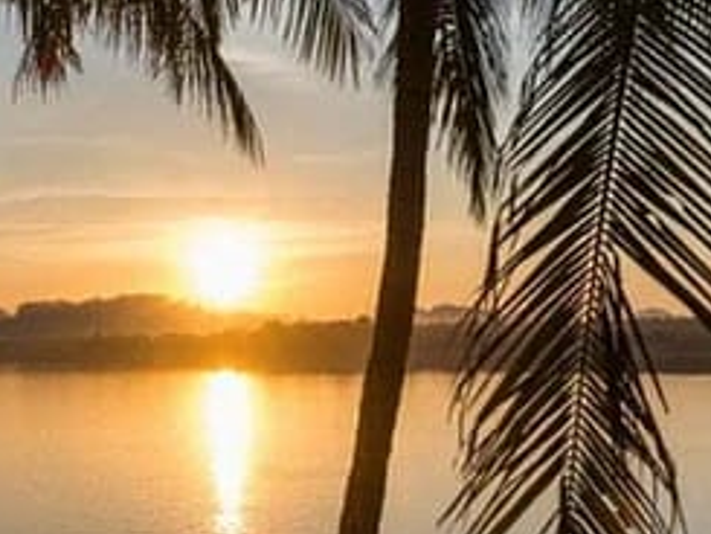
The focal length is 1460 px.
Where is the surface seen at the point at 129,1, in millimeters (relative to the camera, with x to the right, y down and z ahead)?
(-1323, -1541, 8789)

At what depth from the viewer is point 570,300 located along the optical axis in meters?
4.76

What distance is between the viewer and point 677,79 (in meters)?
4.80

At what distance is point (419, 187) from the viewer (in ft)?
26.1

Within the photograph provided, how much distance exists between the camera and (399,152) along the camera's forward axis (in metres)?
7.89

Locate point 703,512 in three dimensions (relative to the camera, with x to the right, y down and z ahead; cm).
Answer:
(1770, 1242, 7263)

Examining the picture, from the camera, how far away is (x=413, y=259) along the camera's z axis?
7935 mm

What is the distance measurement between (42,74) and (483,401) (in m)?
4.02

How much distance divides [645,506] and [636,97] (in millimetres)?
1362

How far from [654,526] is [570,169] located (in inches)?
48.7

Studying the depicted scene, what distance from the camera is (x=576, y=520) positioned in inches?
195

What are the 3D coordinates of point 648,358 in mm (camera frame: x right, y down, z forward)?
(932, 291, 4600)

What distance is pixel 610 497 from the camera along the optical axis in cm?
492

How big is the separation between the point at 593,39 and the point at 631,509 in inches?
63.0

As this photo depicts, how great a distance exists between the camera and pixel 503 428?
4781mm

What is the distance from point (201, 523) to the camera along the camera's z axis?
248 feet

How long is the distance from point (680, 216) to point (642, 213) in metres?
0.12
